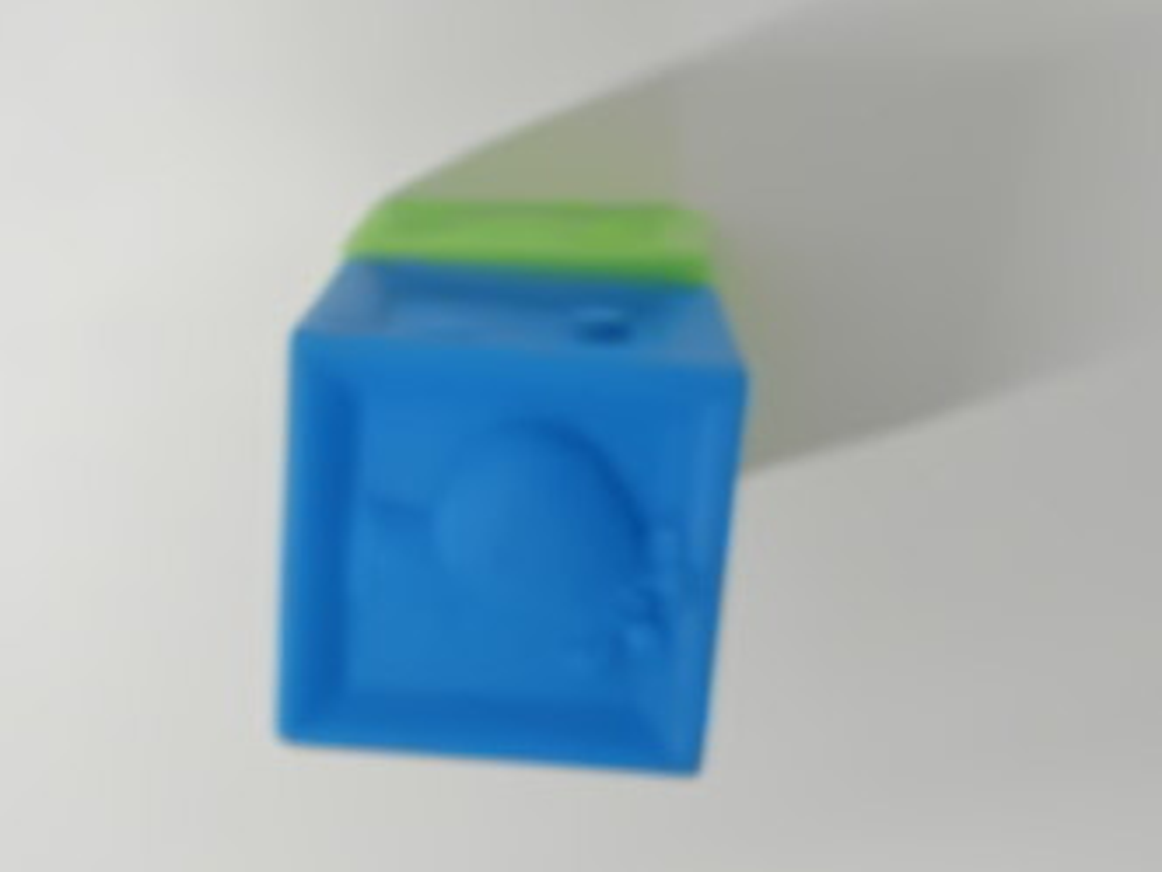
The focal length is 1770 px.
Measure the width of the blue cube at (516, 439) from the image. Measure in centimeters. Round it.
5 cm

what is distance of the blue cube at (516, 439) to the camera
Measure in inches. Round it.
8 in

